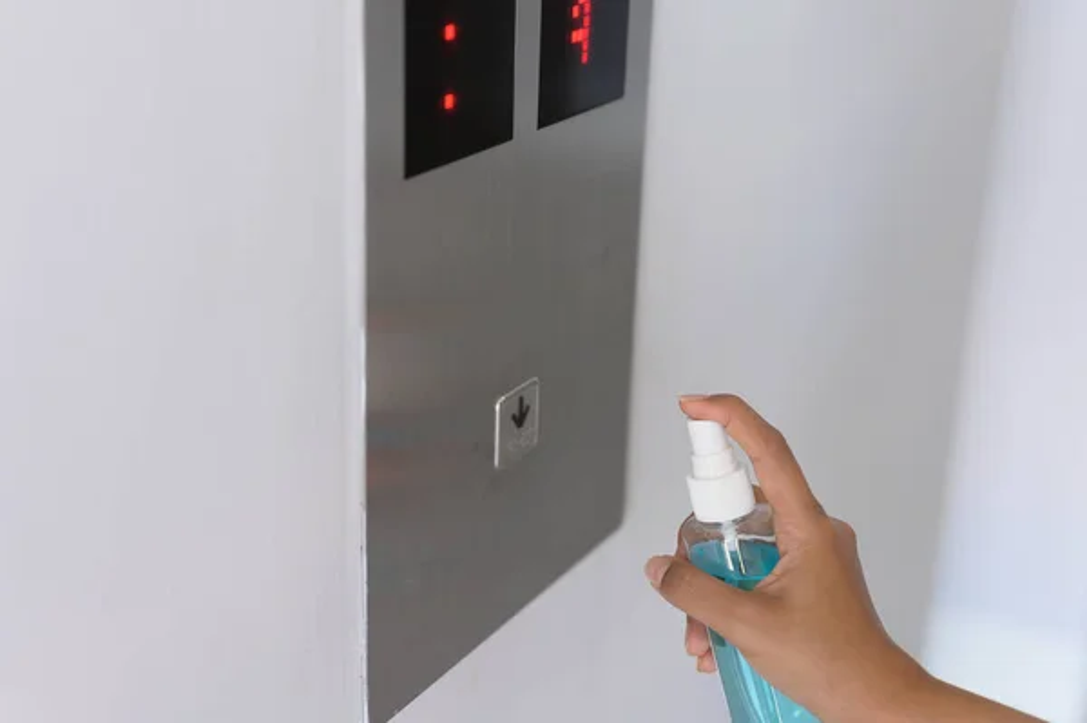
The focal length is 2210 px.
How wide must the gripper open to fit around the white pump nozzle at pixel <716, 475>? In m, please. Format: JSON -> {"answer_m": 0.025}
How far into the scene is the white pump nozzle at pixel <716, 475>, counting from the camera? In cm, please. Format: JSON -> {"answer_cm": 90.1}
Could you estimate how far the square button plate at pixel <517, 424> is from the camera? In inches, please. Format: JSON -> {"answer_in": 40.5}
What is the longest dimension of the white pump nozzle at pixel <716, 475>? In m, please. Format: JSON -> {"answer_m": 0.042}
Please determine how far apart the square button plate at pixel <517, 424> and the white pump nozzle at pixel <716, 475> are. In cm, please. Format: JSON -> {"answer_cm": 15.3}
